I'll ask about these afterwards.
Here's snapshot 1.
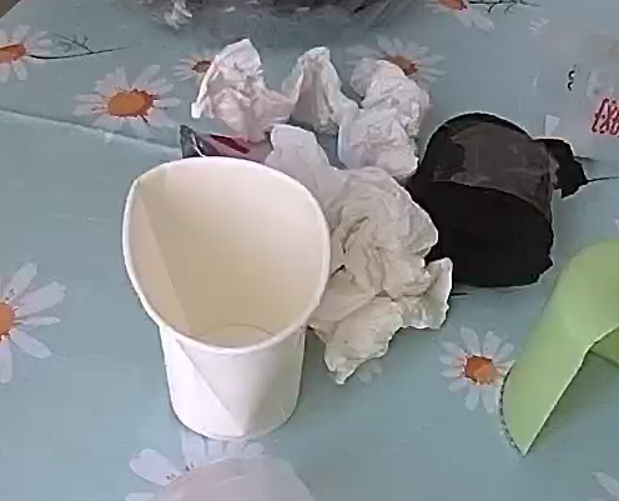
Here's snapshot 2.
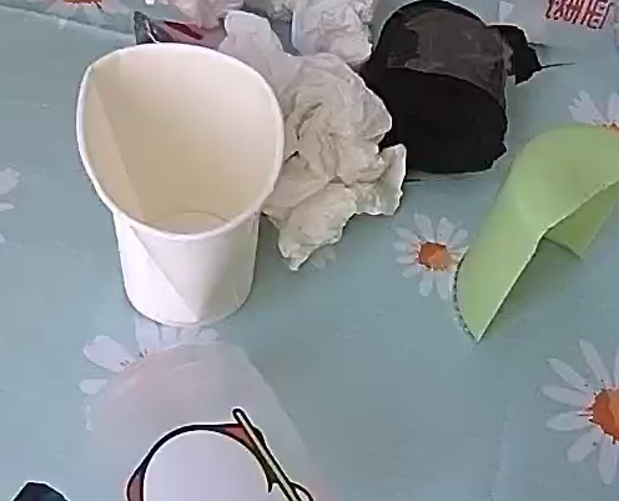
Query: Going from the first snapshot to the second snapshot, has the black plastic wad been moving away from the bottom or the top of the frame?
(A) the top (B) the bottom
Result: B
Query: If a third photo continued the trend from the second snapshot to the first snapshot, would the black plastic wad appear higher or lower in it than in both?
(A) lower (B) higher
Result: A
